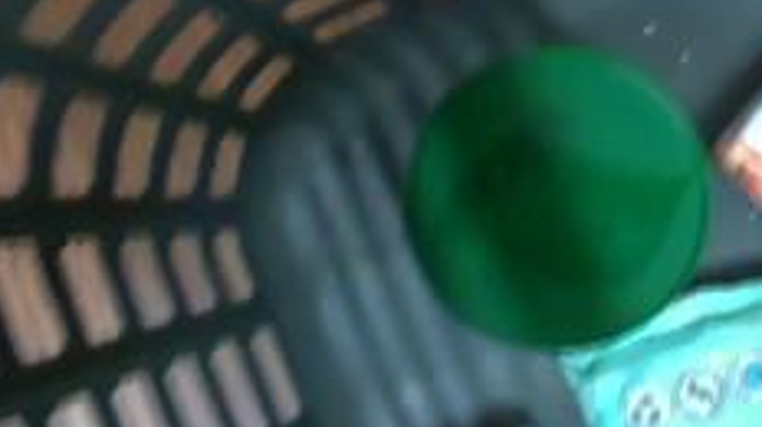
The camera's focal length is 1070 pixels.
object width the green round lid at [556, 198] - 6.4 cm
